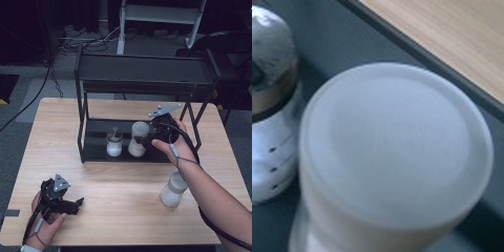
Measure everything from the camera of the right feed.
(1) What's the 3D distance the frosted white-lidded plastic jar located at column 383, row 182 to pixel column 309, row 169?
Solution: 2.0 cm
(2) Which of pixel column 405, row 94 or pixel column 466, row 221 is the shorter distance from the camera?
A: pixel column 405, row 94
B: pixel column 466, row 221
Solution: A: pixel column 405, row 94
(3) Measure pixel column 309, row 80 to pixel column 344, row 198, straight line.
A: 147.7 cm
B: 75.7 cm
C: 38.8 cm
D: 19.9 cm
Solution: D: 19.9 cm
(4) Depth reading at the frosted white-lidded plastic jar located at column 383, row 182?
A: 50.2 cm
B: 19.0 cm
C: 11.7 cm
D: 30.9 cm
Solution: C: 11.7 cm
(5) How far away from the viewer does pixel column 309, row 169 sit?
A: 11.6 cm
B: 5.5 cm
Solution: A: 11.6 cm
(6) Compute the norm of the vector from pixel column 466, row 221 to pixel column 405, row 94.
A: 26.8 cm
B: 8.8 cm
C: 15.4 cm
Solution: C: 15.4 cm
